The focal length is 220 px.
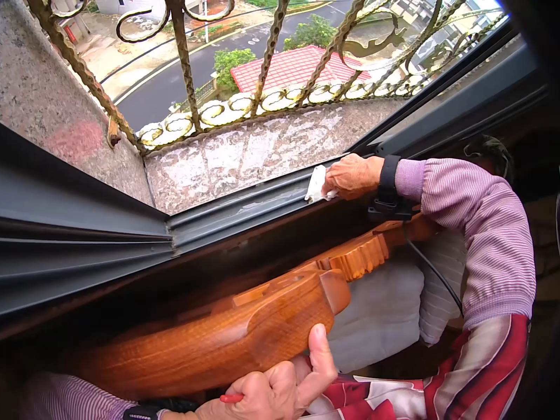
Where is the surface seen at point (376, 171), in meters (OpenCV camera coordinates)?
(0.136, -0.054, 0.275)

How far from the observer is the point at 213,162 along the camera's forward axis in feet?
1.37

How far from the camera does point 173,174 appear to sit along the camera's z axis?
393 mm

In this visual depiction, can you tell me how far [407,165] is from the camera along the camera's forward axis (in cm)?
24.4

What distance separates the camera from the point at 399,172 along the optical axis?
0.819ft

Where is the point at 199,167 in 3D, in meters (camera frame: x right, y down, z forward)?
(-0.162, -0.088, 0.410)

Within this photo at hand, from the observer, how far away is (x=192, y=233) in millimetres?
362

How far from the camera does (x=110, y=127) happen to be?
0.21m

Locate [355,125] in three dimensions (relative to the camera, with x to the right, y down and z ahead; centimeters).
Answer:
(21.0, -22.8, 52.9)

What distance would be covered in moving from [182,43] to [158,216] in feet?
0.93

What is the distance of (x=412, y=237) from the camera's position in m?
0.29

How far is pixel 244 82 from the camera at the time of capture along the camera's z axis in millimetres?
5912

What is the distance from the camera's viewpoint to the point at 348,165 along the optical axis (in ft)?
1.07
